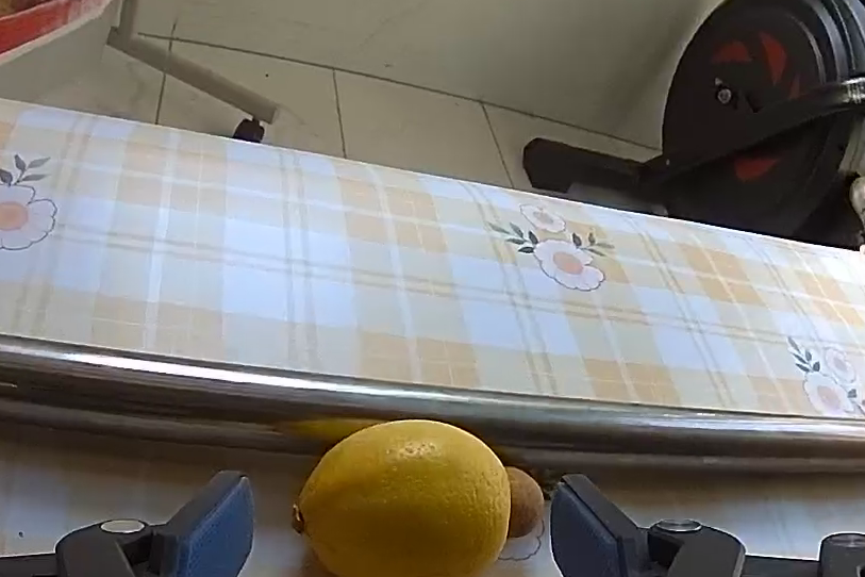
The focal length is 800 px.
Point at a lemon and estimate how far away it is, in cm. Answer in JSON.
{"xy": [403, 506], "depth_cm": 21.4}
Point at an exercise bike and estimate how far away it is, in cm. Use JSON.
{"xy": [787, 121], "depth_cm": 105.8}
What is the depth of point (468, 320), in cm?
34.5
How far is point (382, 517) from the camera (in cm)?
21.3
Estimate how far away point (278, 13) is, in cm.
128.0
